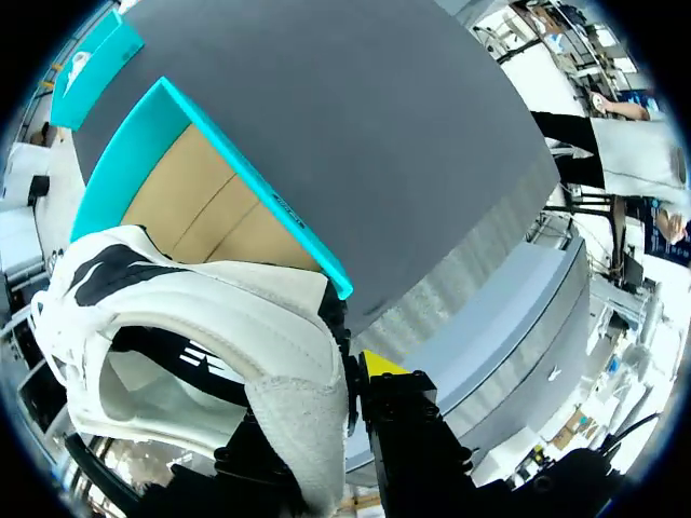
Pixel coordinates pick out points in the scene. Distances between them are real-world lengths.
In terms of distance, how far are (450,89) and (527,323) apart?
66.0cm

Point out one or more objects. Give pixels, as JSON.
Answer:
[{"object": "shoe", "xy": [216, 323]}]

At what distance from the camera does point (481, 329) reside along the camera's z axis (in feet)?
2.105

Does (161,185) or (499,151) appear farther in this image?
(499,151)

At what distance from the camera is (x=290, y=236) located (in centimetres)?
34.1

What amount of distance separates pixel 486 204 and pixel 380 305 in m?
0.295

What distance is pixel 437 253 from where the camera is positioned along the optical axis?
388 millimetres

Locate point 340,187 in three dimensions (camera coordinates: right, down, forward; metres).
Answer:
(-0.005, -0.120, 0.341)

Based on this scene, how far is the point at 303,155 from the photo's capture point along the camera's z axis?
1.055 ft

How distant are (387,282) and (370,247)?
0.221 ft

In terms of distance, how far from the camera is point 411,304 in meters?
0.405

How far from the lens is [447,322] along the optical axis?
430mm

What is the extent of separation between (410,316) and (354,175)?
0.892ft

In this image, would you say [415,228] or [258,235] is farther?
[415,228]

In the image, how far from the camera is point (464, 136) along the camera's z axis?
0.347m

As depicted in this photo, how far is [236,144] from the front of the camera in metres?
0.300

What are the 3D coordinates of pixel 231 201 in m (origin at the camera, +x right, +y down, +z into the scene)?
(-0.175, -0.098, 0.316)
